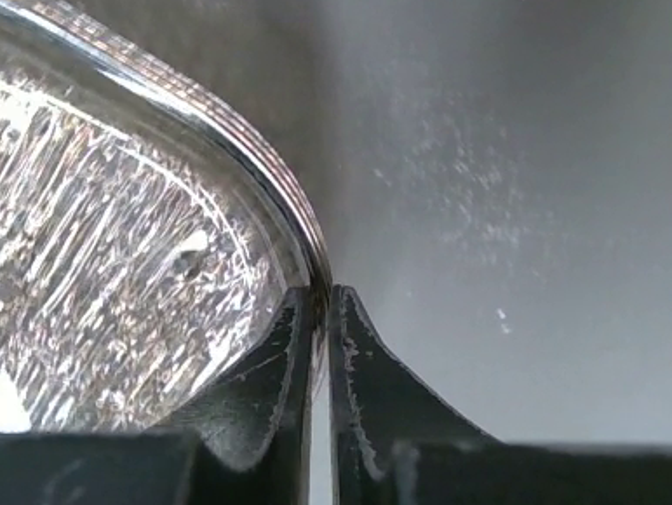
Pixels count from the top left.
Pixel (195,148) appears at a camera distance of 14.6 cm.
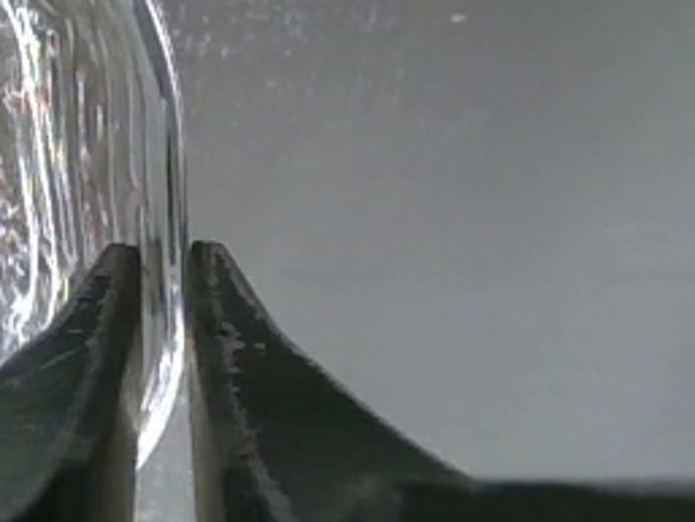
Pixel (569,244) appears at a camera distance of 22.8 cm.
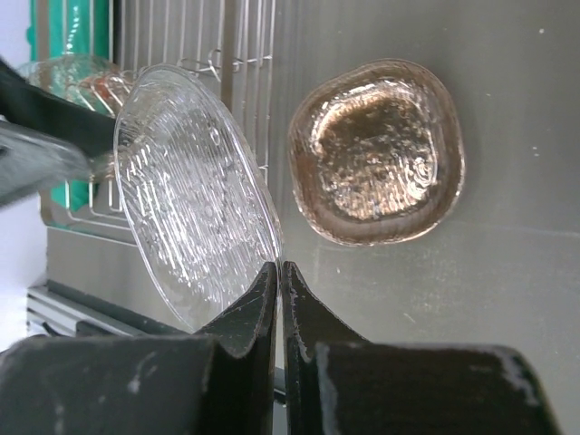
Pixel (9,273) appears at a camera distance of 70.5 cm.
